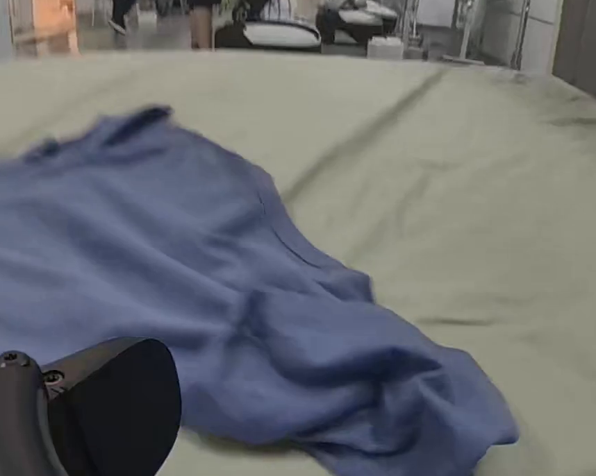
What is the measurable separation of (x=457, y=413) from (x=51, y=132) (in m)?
0.65

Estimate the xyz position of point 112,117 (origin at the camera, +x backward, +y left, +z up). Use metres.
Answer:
(-0.564, 0.297, 0.169)

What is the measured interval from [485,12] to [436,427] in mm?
4647

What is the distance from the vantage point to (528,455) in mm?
176

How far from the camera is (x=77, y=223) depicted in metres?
0.34

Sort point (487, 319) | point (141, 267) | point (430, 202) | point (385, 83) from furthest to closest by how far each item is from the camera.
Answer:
point (385, 83)
point (430, 202)
point (141, 267)
point (487, 319)

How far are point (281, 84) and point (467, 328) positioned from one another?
65.3 centimetres

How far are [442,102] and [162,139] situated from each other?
0.52 meters

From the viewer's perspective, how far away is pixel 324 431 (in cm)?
19.9

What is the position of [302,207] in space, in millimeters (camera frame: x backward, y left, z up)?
(-392, -4, 30)

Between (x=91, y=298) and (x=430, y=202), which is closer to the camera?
(x=91, y=298)

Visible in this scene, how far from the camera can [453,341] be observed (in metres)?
0.25

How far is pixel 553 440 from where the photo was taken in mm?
178

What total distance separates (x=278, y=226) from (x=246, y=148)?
189 millimetres

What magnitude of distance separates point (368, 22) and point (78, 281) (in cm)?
408.2

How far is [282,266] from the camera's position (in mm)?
304

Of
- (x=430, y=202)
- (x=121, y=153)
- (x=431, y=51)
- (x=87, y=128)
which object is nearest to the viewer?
(x=430, y=202)

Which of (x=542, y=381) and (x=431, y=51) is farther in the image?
(x=431, y=51)

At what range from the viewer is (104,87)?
2.472 ft

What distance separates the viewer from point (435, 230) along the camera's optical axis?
0.35 metres

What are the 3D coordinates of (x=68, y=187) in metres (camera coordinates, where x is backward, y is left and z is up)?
(-0.396, 0.256, 0.042)

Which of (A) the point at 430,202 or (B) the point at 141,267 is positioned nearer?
(B) the point at 141,267

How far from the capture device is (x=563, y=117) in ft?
2.08
